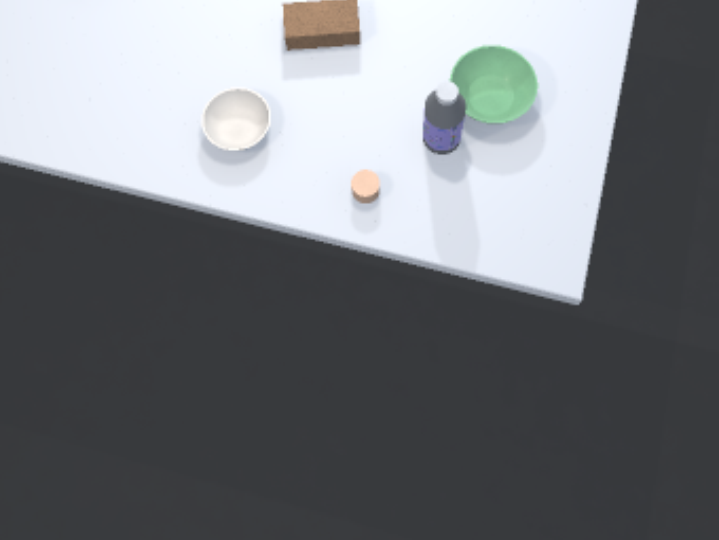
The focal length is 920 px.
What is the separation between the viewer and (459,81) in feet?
4.485

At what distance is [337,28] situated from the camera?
1.377 meters

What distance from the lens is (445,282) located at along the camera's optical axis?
2.026 meters

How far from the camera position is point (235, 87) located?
1.364 metres

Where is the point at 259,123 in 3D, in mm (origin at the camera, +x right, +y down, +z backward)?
(-151, -220, -1371)

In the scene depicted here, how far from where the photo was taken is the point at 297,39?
1382 millimetres

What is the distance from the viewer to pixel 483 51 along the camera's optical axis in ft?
4.472

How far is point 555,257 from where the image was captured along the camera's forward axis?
51.31 inches

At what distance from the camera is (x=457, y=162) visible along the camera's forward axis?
1.350 meters

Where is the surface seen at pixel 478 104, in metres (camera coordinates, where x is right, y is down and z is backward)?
(0.182, -0.250, -1.371)

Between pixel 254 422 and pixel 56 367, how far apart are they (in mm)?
447
